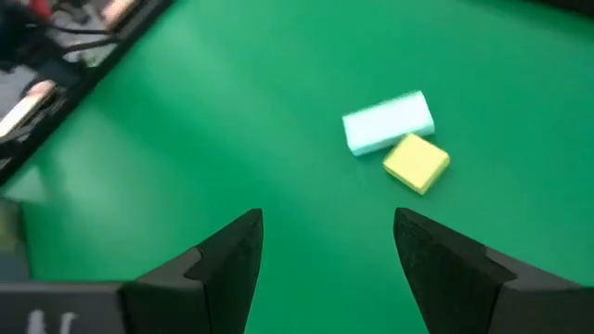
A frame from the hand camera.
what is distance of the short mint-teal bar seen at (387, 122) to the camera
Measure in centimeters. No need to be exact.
22 centimeters.
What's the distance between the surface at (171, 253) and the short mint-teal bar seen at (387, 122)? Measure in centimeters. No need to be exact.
22 centimeters.
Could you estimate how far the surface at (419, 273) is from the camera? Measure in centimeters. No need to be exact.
9 centimeters.
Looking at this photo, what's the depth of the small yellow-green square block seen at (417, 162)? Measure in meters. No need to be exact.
0.20 meters.
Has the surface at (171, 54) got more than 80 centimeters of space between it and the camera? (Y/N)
N.
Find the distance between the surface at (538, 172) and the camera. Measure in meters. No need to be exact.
0.18 meters.
